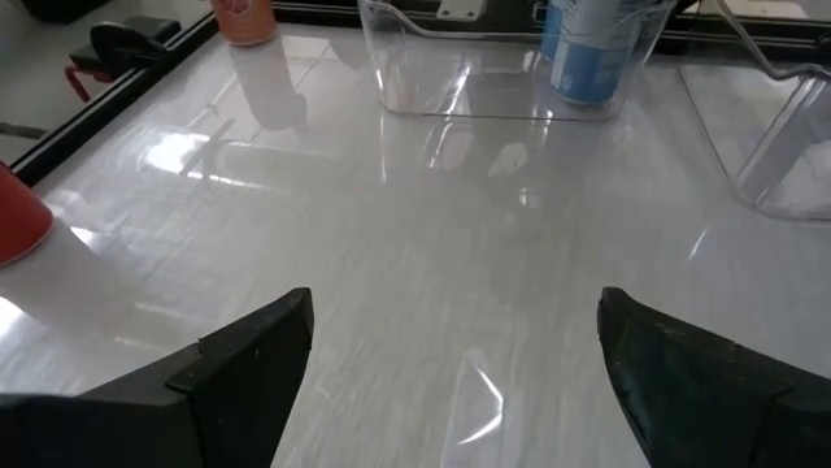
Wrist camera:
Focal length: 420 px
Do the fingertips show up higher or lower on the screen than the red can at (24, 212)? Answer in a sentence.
The fingertips are lower in the frame.
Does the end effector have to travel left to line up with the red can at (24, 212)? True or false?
True.
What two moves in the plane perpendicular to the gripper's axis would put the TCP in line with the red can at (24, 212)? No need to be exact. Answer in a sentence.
It's 30 cm left and 3 cm down.
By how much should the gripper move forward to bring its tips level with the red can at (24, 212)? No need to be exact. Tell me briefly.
19 cm forward.
